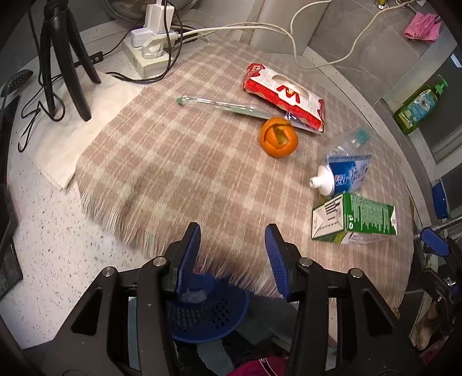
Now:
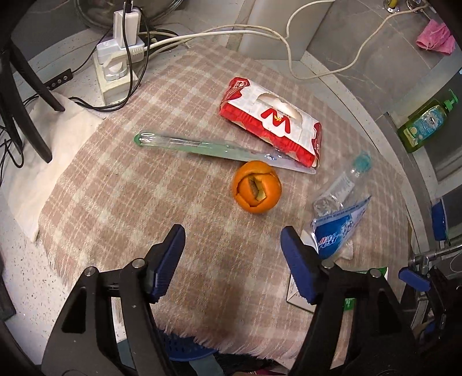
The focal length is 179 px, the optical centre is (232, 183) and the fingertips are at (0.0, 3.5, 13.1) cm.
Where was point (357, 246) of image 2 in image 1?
[364, 200]
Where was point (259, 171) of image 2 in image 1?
[281, 122]
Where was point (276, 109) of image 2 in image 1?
[287, 87]
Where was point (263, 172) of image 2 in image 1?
[284, 123]
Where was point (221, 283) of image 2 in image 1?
[256, 213]
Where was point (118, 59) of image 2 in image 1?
[157, 42]
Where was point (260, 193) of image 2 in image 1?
[283, 140]
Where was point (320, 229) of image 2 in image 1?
[333, 166]
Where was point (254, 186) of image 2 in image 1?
[277, 134]
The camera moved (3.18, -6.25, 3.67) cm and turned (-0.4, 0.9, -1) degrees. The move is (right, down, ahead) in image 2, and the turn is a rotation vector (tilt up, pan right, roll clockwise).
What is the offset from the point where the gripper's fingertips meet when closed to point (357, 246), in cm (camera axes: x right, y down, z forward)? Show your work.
Same point in image 1: (364, 200)
Lens distortion: too large to triangulate
Estimated depth ≈ 20.4 cm
Right of the camera ≈ 18.5 cm
Down from the camera ≈ 9.4 cm
From the fingertips = (right, down, depth) - fingertips = (18.5, 9.4, 20.4) - (0.0, 3.5, 13.1) = (18.5, 5.9, 7.3) cm
Would closing now pinch that exact spot? no
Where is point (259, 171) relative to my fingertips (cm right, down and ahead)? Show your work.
Same point in image 1: (281, 122)
Lens distortion: too large to triangulate
Estimated depth ≈ 16.7 cm
Right of the camera = (x - centre x) * depth / focal length = (259 - 232) * 16.7 / 179 = 2.5 cm
Down from the camera = (y - centre y) * depth / focal length = (171 - 183) * 16.7 / 179 = -1.1 cm
From the fingertips = (right, down, depth) - fingertips = (2.5, -1.1, 16.7) - (0.0, 3.5, 13.1) = (2.5, -4.6, 3.6) cm
Would closing now pinch that exact spot? no
